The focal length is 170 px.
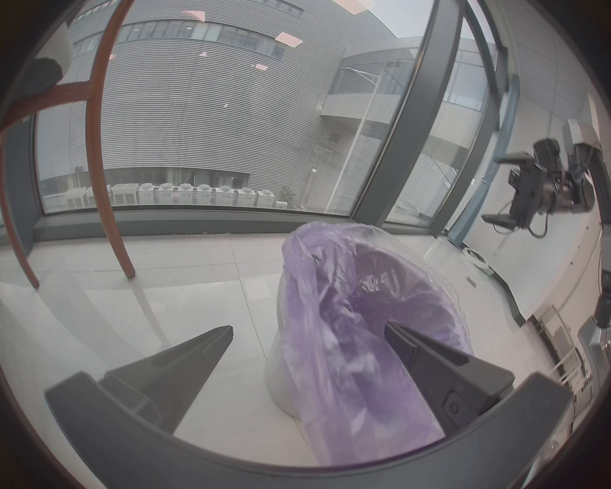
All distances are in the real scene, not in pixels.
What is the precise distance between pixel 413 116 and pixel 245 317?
37.74 inches

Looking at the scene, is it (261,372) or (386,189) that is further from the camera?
(386,189)

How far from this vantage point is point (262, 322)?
31.9cm

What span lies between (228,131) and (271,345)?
0.581 metres

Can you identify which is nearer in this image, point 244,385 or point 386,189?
point 244,385

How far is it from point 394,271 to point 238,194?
0.534 m

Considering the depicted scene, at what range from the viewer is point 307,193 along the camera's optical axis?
26.66 inches

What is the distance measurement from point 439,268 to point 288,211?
1.112m

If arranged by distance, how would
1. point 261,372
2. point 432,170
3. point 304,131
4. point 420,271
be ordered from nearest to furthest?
1. point 420,271
2. point 261,372
3. point 304,131
4. point 432,170

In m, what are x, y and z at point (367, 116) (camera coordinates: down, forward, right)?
(-0.541, 0.558, 0.262)

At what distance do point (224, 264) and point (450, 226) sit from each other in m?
3.025

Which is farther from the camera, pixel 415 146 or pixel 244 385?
pixel 415 146

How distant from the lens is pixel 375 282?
220 millimetres

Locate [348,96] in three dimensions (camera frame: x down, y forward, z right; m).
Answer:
(-0.563, 0.481, 0.165)

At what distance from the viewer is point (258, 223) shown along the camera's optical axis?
540 millimetres

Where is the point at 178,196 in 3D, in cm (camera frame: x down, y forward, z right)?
(-15.4, 43.3, -40.7)

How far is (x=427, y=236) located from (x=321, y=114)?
67.47 inches

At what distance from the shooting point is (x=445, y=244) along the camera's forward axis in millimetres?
1697

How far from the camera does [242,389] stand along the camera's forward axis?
8.09 inches

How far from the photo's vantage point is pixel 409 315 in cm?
20.0

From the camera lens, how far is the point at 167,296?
27.4 cm

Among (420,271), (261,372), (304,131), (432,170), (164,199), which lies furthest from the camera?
(432,170)

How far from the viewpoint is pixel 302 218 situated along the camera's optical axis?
665 mm
